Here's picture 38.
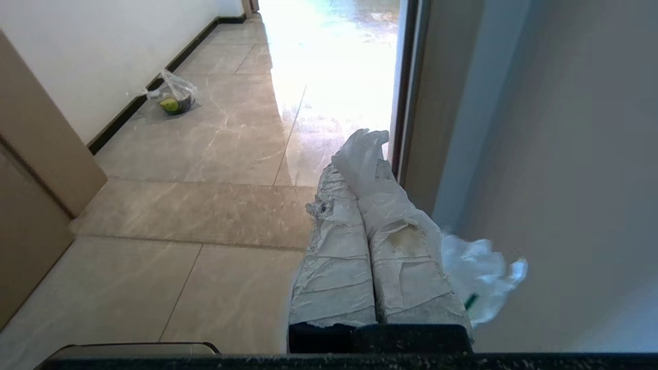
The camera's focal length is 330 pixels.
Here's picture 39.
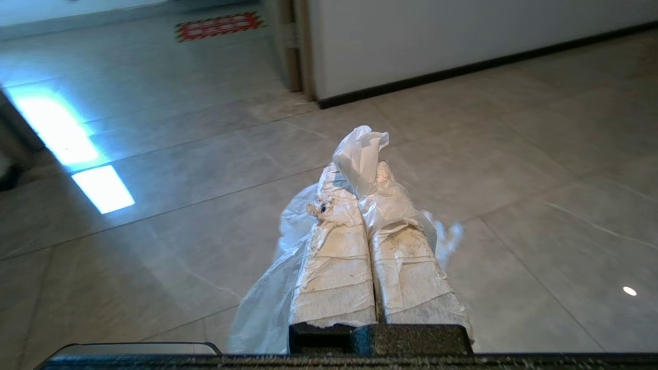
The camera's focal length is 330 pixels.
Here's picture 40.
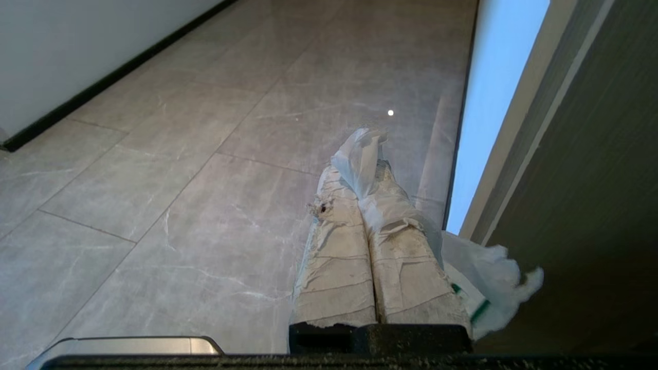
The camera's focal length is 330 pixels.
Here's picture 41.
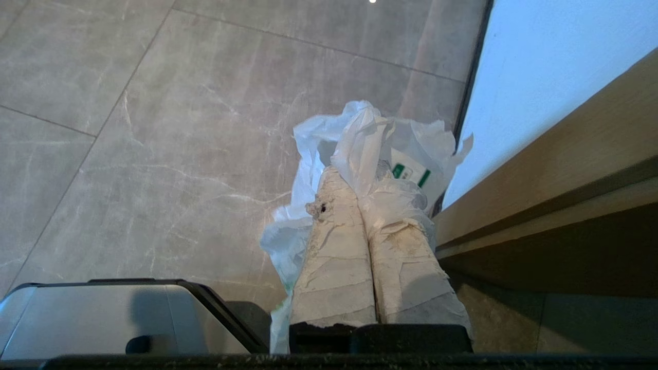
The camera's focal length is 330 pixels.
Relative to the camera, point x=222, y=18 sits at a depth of 0.9 meters.
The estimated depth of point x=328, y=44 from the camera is 0.9 meters.
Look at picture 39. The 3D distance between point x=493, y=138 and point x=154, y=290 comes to 1.3 meters.
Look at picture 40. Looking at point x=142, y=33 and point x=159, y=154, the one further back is point x=142, y=33.
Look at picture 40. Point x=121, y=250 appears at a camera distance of 1.0 meters.
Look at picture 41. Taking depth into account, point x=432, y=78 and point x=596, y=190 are 0.7 meters apart.
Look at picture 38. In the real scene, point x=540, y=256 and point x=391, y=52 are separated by 1.7 meters, point to point.
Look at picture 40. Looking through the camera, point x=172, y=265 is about 0.9 meters away.
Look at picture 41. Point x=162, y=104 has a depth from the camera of 0.9 meters.
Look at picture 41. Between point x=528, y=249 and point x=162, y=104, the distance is 0.9 meters.
